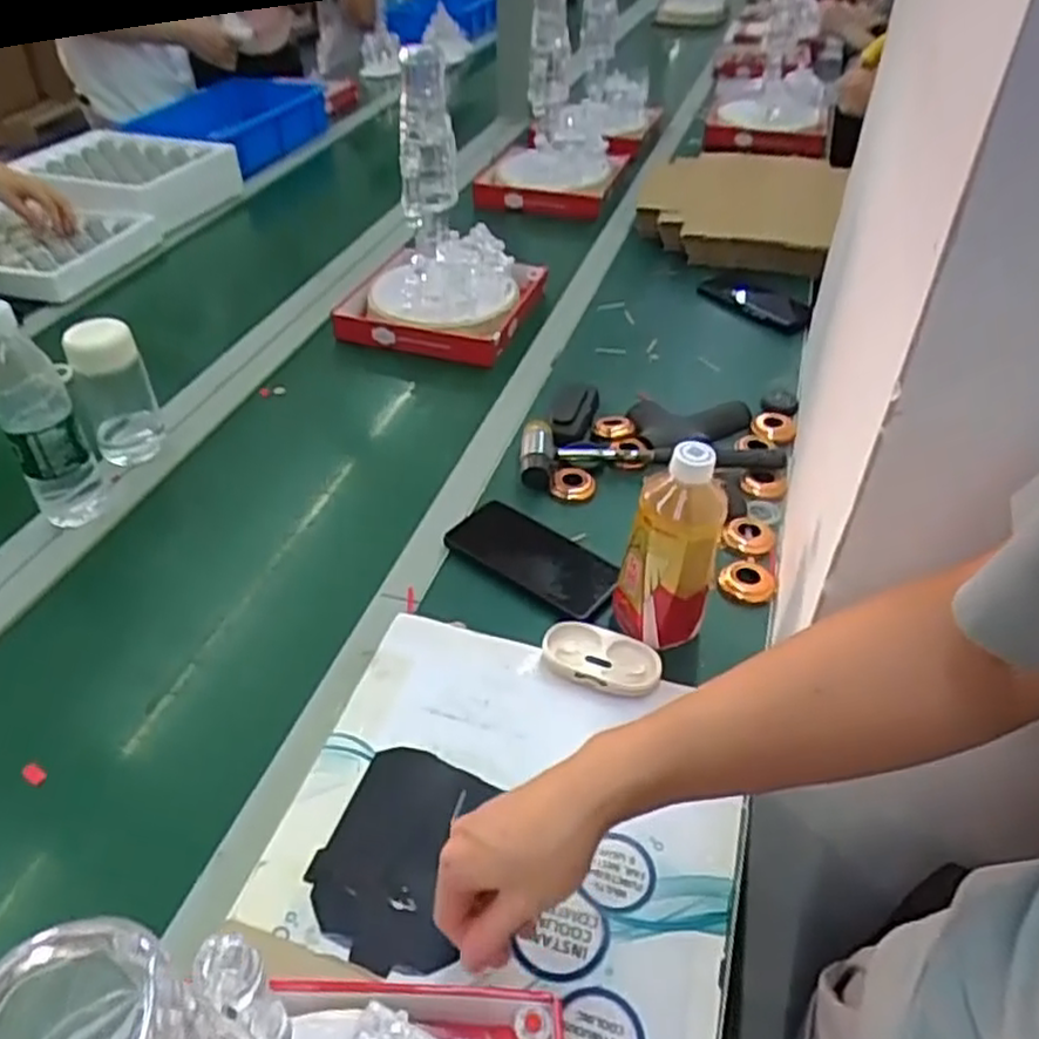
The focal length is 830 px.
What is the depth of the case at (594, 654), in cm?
67.7
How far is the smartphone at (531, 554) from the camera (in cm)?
78.2
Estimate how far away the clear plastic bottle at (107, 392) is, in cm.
90.8
